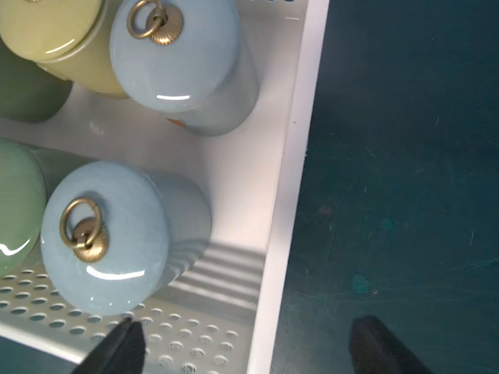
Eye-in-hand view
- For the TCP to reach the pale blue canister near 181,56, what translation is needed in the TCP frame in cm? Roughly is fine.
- left: 3 centimetres, up: 7 centimetres and forward: 11 centimetres
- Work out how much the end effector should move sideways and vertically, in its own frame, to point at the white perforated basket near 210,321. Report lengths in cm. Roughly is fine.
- left: 2 centimetres and down: 9 centimetres
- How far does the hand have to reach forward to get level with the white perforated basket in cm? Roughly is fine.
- 8 centimetres
